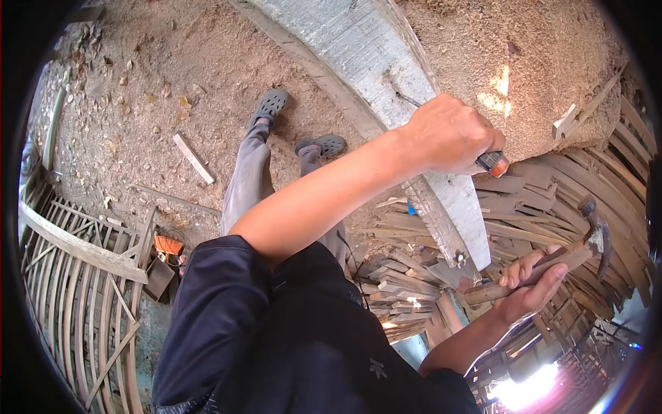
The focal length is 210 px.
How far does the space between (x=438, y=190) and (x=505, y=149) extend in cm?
53.3

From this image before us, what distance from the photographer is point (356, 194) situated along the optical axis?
0.742 feet

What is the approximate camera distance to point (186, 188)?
3.631ft

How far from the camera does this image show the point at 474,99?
44.9 cm

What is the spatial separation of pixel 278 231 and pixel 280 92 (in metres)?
0.904

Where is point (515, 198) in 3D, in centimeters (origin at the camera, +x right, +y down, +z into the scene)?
(143.0, -6.8, 127.4)

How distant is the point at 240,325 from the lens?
0.501ft

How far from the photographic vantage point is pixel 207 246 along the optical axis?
0.207m

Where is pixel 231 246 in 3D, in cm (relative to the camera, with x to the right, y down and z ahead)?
(-11.4, 4.2, 20.2)

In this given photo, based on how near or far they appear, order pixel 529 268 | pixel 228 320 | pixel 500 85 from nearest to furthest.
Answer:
1. pixel 228 320
2. pixel 529 268
3. pixel 500 85

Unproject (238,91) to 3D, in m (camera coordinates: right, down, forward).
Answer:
(-0.489, -0.564, 0.838)

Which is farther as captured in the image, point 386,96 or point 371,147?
point 386,96

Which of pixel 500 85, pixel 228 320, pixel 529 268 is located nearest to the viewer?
pixel 228 320

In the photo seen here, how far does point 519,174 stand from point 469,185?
1212mm

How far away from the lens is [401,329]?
327.4cm

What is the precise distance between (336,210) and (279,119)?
3.228 ft

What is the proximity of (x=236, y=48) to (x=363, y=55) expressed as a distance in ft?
2.795

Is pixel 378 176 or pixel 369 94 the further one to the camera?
pixel 369 94

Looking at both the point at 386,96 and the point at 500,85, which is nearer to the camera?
the point at 386,96

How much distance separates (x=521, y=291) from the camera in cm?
17.6

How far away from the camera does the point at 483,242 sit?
2.314ft

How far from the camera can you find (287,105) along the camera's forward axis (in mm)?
986

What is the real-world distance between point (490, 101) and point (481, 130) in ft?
1.495
